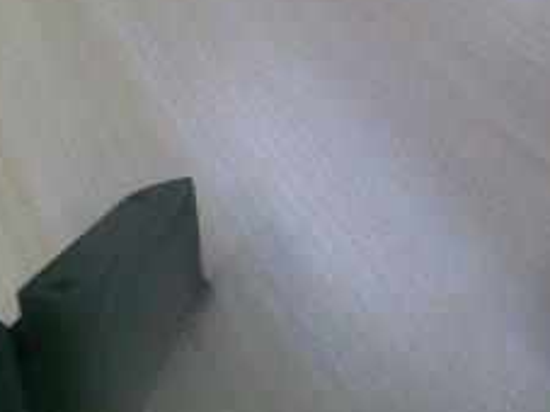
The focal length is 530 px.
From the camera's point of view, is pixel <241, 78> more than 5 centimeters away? yes
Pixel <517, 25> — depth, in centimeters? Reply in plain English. Pixel <517, 25> lies at roughly 12.4 centimeters from the camera.
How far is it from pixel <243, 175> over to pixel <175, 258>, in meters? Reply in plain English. The distance of pixel <243, 175> from pixel <175, 258> is about 0.037 meters.
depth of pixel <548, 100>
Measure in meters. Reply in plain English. From where the picture was taken, pixel <548, 100> is about 0.113 meters away.
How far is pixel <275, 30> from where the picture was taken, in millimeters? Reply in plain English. Pixel <275, 30> is at a depth of 134 millimeters.
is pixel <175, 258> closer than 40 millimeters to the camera no
